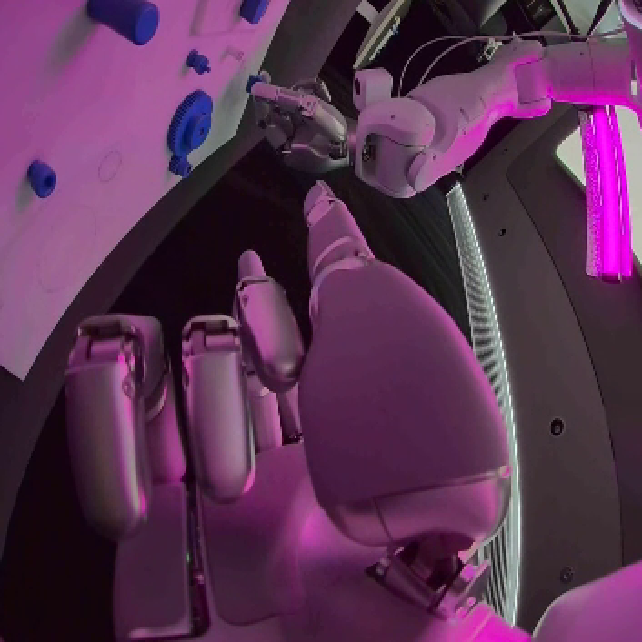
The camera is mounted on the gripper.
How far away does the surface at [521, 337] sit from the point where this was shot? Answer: 1.344 m
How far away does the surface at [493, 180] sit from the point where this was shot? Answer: 2.014 m
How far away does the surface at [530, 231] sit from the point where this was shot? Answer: 1.487 m
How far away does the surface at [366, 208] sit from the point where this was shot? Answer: 1.268 m
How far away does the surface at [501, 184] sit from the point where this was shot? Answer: 1.902 m
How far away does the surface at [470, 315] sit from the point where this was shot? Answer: 1.818 m
